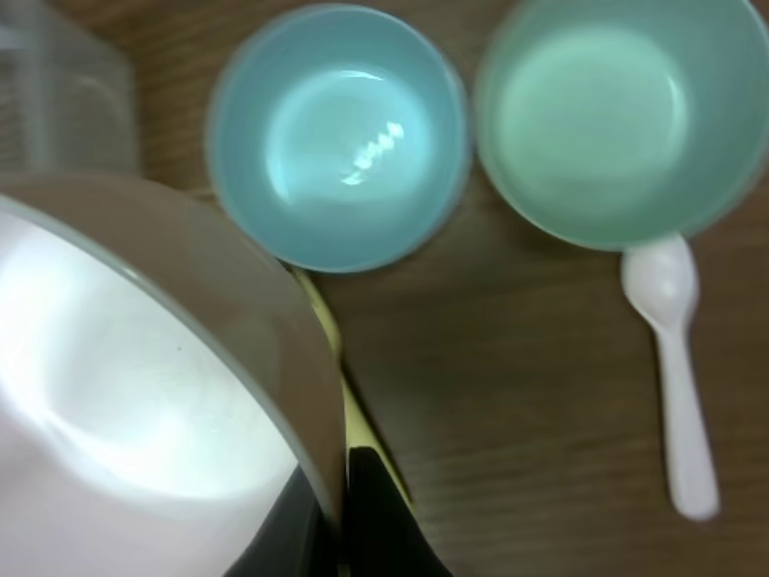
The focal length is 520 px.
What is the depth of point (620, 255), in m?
0.26
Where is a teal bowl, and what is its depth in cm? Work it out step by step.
Location: (337, 138)
Opposite edges: (245, 44), (433, 232)
Span in pixels = sqrt((433 - 245)**2 + (232 - 44)**2) = 266 px
Actual span ~ 14.0 cm
Distance from the camera = focal length * actual span / span in pixels = 520 * 14.0 / 266 = 27.4 cm
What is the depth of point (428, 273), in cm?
28.1
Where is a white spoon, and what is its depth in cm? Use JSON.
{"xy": [657, 266], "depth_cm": 25.1}
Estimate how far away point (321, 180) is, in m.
0.28
